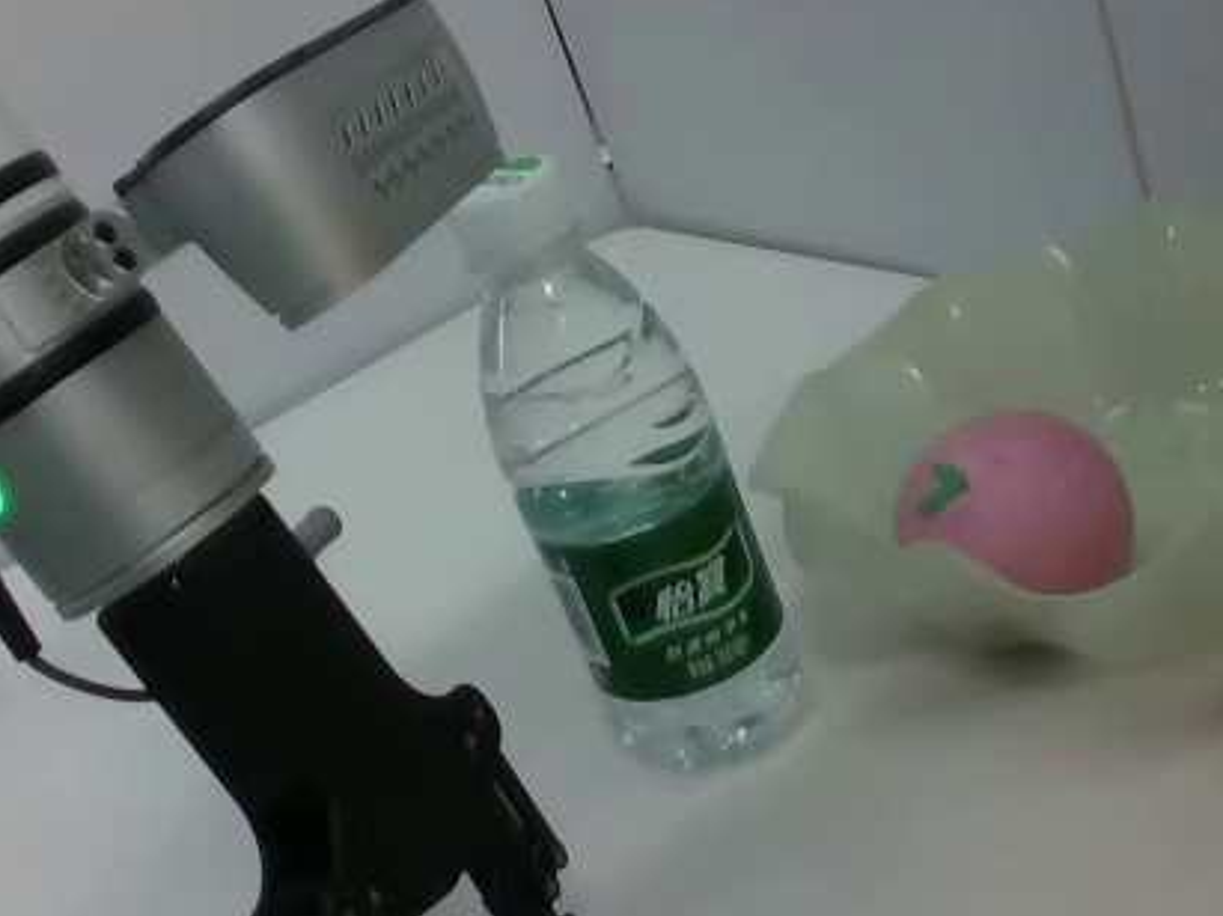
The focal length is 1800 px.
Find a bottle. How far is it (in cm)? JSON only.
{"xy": [614, 459], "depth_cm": 47.8}
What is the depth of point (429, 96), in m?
0.367
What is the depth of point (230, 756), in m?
0.377
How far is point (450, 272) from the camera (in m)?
0.966
